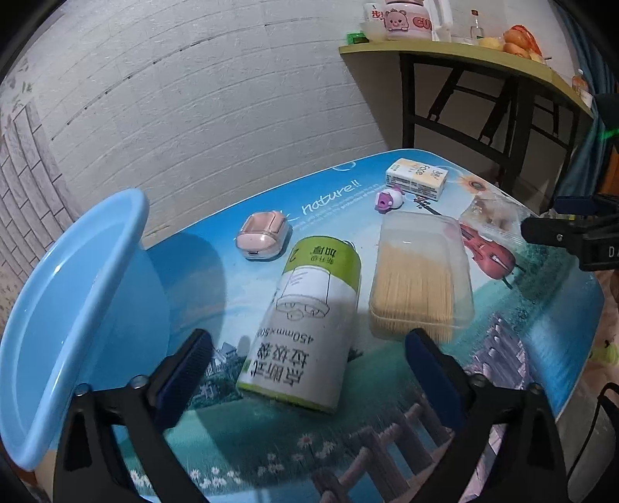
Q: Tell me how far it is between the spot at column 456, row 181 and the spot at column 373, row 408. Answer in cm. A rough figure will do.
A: 27 cm
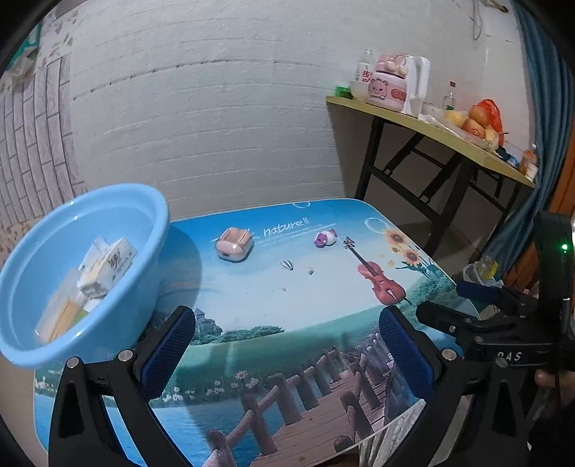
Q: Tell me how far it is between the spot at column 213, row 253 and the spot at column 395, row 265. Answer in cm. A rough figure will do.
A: 25 cm
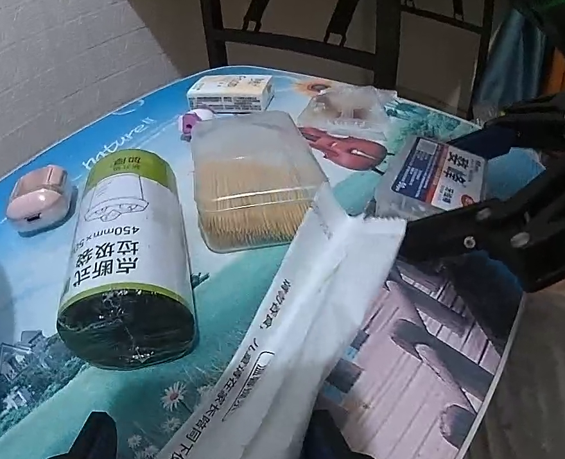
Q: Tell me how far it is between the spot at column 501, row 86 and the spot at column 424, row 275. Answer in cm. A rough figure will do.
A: 133 cm
